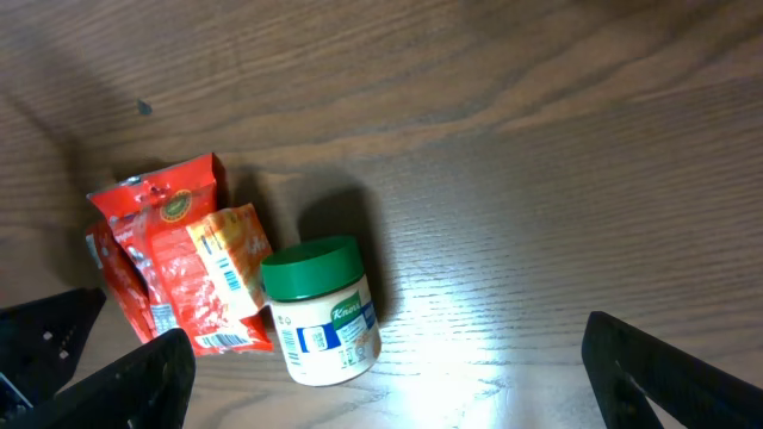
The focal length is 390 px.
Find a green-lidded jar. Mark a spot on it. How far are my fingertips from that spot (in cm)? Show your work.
Where the fingertips would meet: pixel (377, 354), depth ≈ 9.5 cm
Green-lidded jar: pixel (314, 273), depth ≈ 23.2 cm
Forward = object depth − fingertip depth = 23.2 − 9.5 = 13.7 cm
Right of the fingertips ≈ -3.8 cm
Down from the fingertips ≈ 0.1 cm
Distance = √(forward² + right² + down²) = √(13.7² + (-3.8)² + 0.1²) = 14.2 cm
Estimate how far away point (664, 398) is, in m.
0.069
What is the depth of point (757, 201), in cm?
21.5
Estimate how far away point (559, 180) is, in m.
0.241
